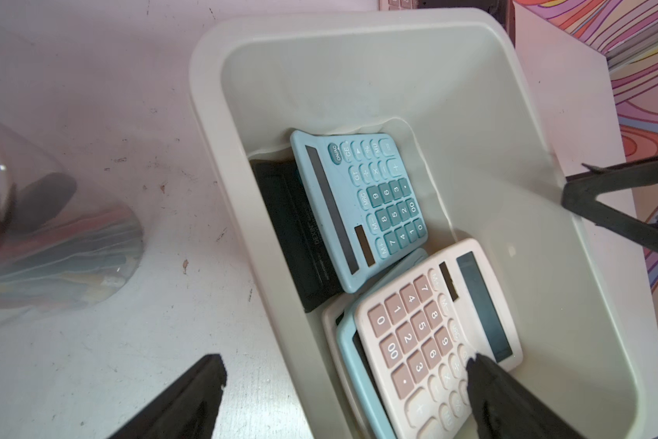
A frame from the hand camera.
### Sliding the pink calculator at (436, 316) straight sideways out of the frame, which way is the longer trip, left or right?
Left

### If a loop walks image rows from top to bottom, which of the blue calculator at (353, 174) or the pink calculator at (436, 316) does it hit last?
The pink calculator

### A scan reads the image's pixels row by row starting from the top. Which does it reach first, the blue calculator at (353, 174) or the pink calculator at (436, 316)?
The blue calculator

